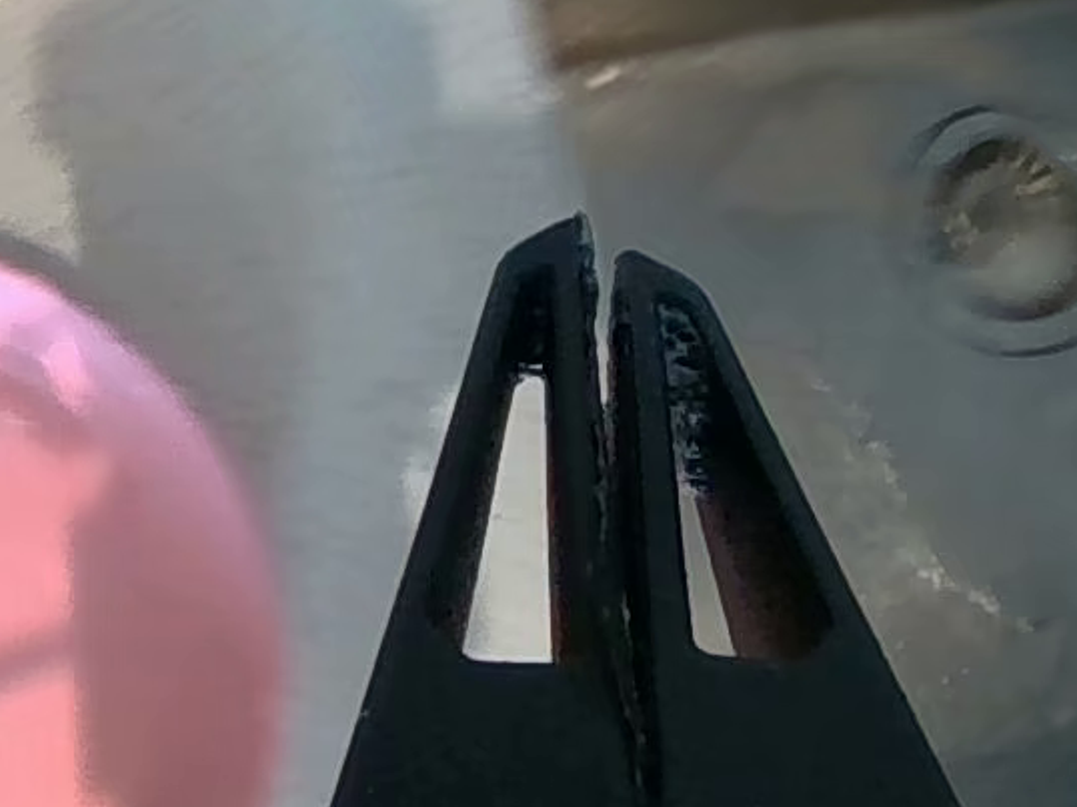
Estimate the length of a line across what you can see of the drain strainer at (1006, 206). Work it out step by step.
True size ≈ 11.7 cm
Edge pixels: (990, 110), (1031, 353)
Size in the image = √((1031 - 990)² + (353 - 110)²) = 246 px
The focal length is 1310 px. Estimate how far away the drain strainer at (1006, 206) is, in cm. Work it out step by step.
Depth = focal length × true size / size in the image = 1310 × 11.7 / 246 = 62.3 cm
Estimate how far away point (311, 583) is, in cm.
32.0
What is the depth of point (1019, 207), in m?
0.607
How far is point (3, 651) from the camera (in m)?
0.308
